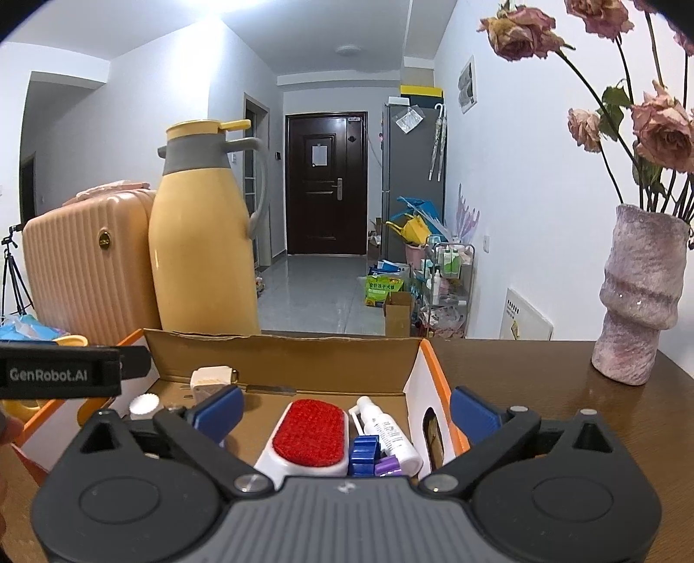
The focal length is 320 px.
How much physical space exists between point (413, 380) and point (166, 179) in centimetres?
36.8

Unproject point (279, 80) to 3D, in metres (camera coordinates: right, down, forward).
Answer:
(-0.962, -3.243, 3.570)

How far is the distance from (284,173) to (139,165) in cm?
233.9

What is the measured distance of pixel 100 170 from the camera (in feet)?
7.46

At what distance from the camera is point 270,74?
329.4cm

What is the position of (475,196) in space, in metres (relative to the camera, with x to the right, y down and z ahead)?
(0.777, -0.711, 1.773)

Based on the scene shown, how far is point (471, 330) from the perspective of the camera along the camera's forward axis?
1.85m

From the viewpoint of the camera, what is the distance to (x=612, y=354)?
33.6cm

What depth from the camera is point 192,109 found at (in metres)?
2.07

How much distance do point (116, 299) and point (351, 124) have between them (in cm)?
445.0

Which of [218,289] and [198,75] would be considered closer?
[218,289]

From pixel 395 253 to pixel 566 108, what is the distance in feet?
7.23

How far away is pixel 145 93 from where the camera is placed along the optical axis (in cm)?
199.4

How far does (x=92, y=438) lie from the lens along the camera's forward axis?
0.06 meters

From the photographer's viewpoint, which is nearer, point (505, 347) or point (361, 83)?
point (505, 347)

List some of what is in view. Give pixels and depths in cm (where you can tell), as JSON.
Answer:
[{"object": "red lint brush", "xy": [311, 432], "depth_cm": 21.3}, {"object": "pink vase", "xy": [641, 295]}, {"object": "white spray bottle", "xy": [386, 432]}, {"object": "box", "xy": [281, 360], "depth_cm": 33.2}]

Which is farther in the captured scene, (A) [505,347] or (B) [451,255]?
(B) [451,255]

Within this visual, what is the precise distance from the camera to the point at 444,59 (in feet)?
7.08
